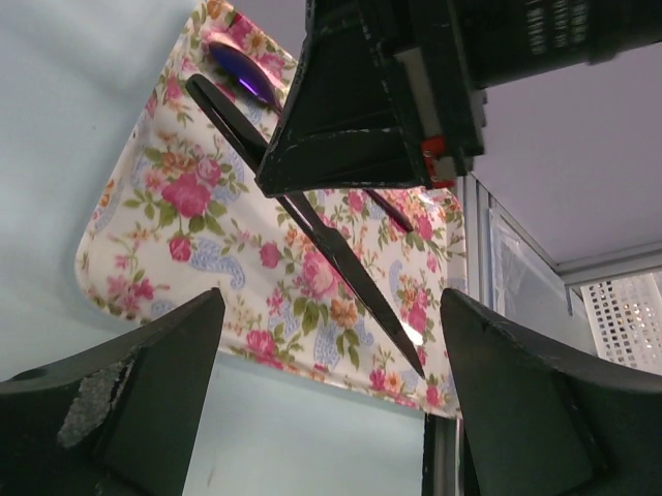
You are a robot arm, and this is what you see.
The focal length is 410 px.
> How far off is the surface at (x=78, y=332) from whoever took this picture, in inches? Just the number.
6.5
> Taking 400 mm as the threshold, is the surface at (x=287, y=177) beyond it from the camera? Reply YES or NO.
NO.
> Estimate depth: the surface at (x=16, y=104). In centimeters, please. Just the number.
17.4
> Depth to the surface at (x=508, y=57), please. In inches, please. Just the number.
4.7
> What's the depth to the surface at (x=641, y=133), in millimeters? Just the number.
406
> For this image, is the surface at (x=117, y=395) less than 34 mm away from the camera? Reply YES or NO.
NO.
